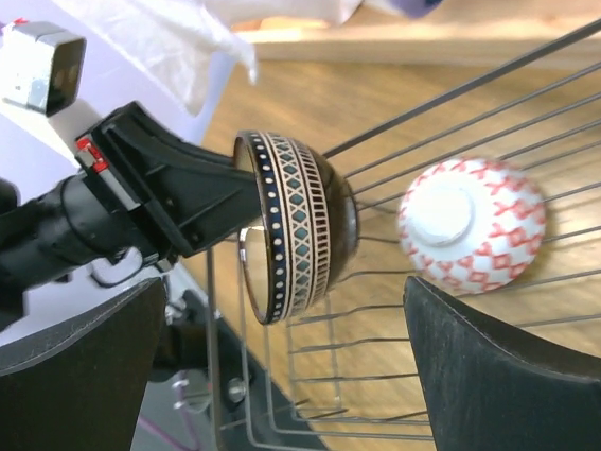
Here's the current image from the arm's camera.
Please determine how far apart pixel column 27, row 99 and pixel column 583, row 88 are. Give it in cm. around 39.2 centimeters
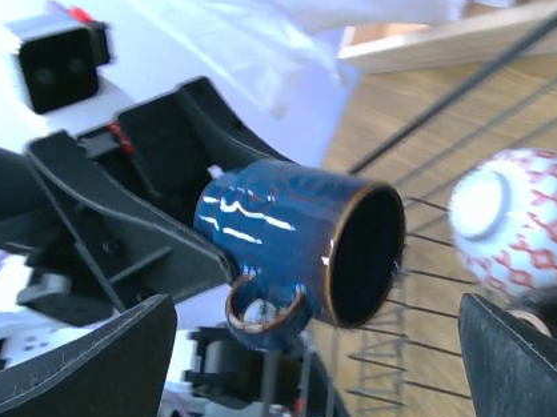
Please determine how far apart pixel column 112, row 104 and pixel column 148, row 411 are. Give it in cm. around 22.7 centimeters
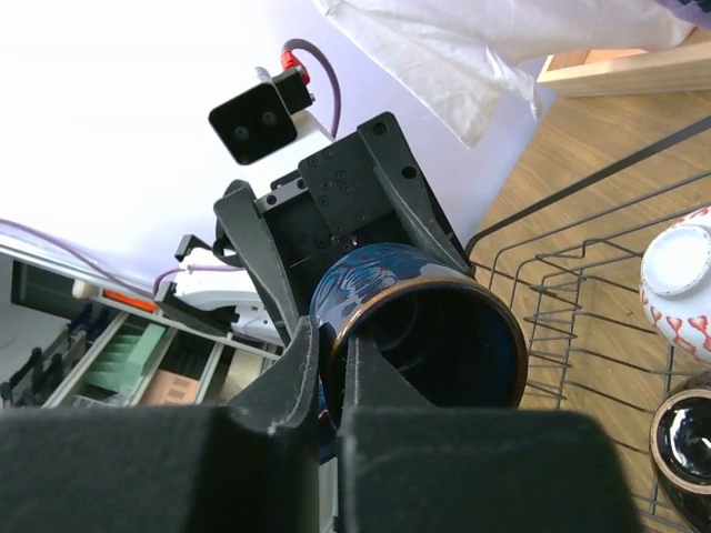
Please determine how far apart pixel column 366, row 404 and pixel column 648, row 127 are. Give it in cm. around 51.9 centimeters
